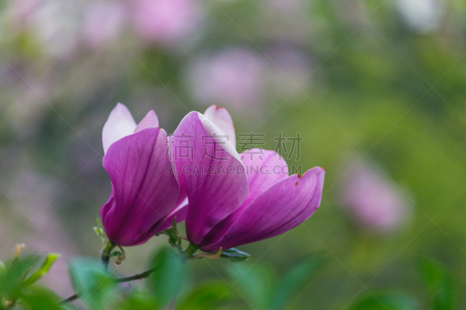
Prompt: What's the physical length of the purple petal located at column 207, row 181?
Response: 8 centimeters

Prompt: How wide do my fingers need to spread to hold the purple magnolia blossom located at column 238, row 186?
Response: 9 centimeters

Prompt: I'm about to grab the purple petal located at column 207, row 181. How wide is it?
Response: 4 centimeters

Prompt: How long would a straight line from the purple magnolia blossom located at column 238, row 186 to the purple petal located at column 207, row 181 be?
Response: 2 centimeters

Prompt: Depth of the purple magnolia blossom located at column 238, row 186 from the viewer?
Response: 37 centimeters

